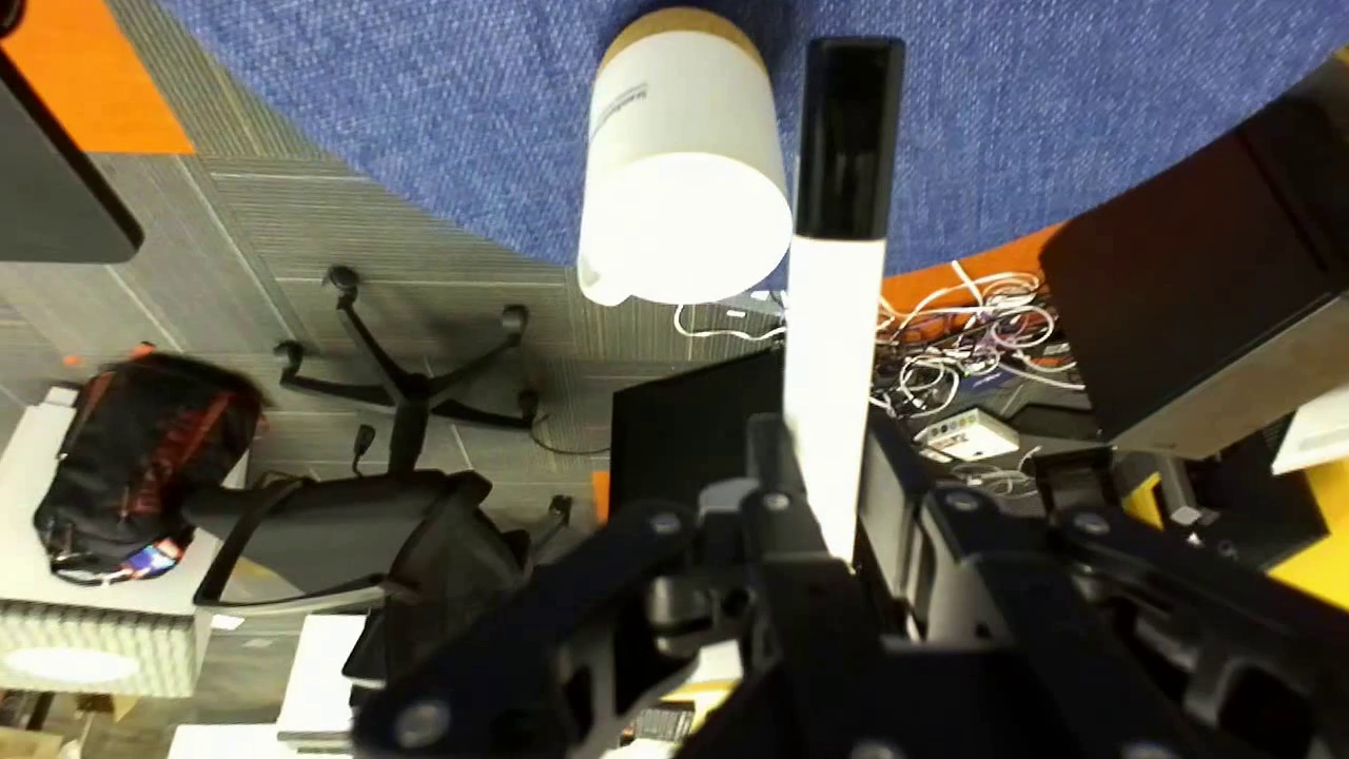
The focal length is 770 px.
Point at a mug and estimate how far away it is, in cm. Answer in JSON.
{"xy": [686, 212], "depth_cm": 30.9}
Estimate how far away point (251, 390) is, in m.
1.939
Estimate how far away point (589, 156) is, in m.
0.326
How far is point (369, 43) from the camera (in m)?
0.364
